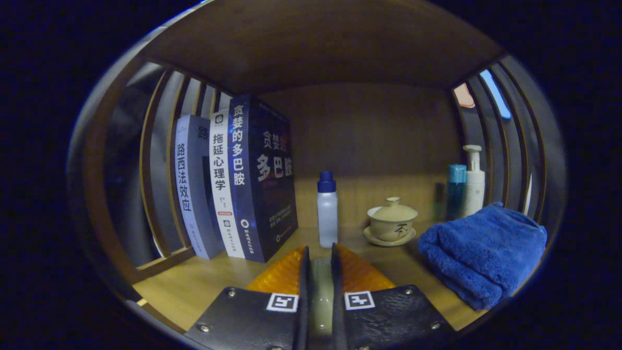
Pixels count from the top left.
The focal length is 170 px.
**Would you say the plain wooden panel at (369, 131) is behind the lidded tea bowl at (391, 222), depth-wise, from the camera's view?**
yes

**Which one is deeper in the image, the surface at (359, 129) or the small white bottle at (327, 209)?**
the surface at (359, 129)

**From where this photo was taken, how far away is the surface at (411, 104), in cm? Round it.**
30 centimeters

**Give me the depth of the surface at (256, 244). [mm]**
203 millimeters

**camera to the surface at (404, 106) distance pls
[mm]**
305 millimeters

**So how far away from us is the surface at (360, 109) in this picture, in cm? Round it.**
32 centimeters

